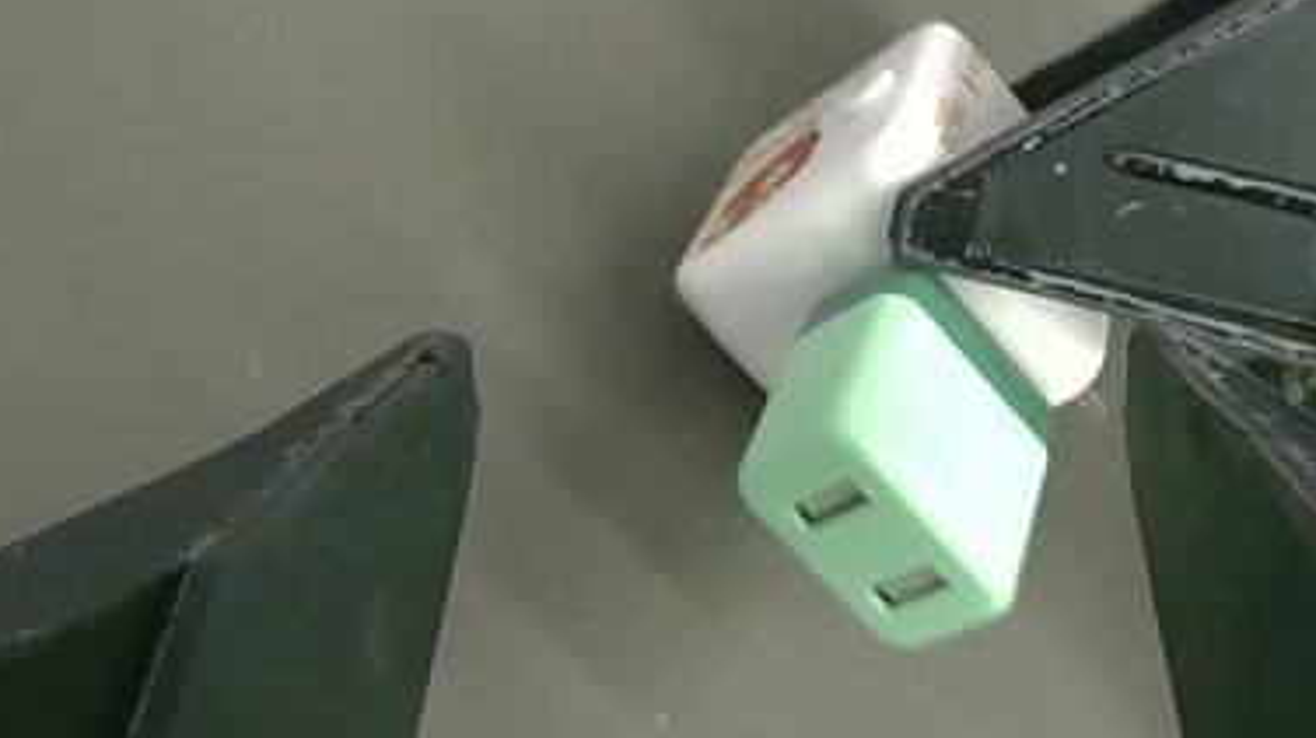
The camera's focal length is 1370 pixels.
what move in the camera's directions, left/right, up/down and forward/back, gets the light green USB plug at (894, 463) to where the white plastic cube socket at (792, 232) is?
0.5 inches left, then 1.2 inches up, then 1.4 inches forward
Is the width of the light green USB plug too great for fingers that open to 0.8 inches?
yes
